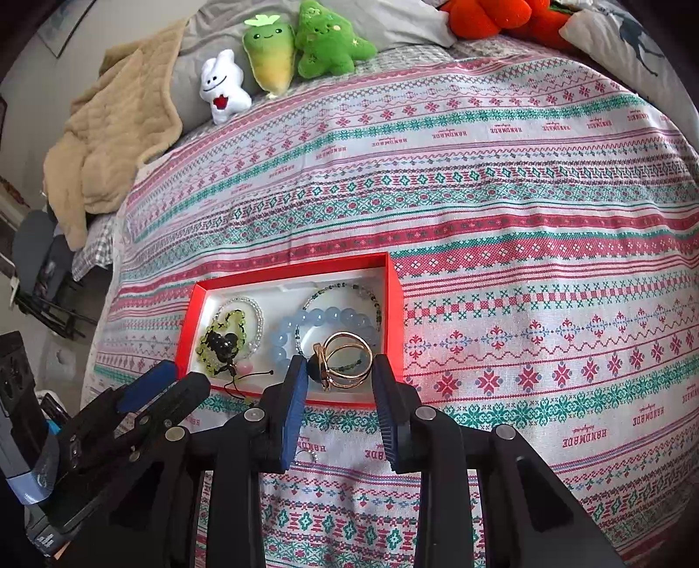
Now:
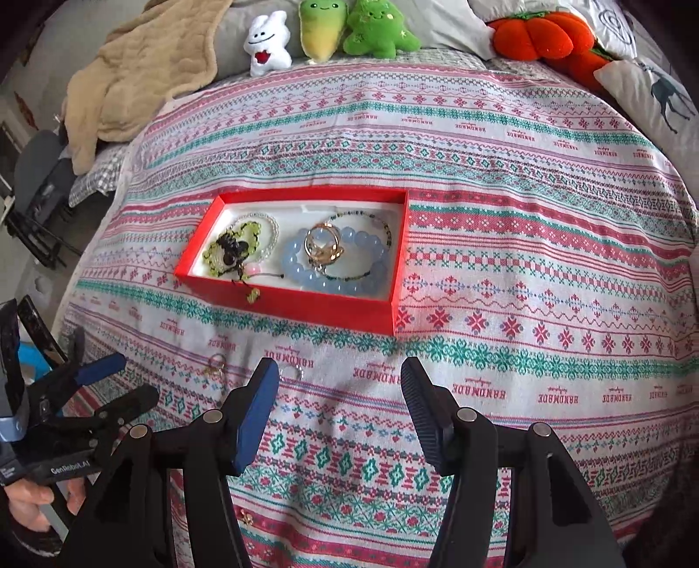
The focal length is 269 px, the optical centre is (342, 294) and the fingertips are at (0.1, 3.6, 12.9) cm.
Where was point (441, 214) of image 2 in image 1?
[435, 255]
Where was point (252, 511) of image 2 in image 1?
out of view
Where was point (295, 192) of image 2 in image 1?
[272, 271]
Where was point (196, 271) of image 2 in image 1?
[194, 368]
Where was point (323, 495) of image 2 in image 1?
[354, 562]
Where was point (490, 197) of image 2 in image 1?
[486, 221]
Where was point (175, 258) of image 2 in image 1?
[175, 348]
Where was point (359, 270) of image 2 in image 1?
[351, 358]
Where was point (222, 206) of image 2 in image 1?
[204, 293]
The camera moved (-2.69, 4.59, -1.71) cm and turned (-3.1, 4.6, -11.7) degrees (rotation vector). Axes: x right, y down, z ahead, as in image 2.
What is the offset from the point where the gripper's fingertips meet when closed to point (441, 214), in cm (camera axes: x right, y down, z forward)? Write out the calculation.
In image 1: (435, 255)
Lens distortion: too large to triangulate
Estimated depth ≈ 23.2 cm
Right of the camera ≈ 9.4 cm
Down from the camera ≈ -7.5 cm
Offset = (right, down, depth) - fingertips = (9.4, -7.5, 23.2) - (0.1, 3.6, 12.9) = (9.3, -11.1, 10.3) cm
Between the fingers? no
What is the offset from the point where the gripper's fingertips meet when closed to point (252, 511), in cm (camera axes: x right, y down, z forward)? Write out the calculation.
In image 1: out of view, so can't triangulate
Estimated depth ≈ 14.5 cm
Right of the camera ≈ -6.8 cm
Down from the camera ≈ 16.4 cm
Offset = (right, down, depth) - fingertips = (-6.8, 16.4, 14.5) - (0.1, 3.6, 12.9) = (-6.9, 12.8, 1.6) cm
Between the fingers? no
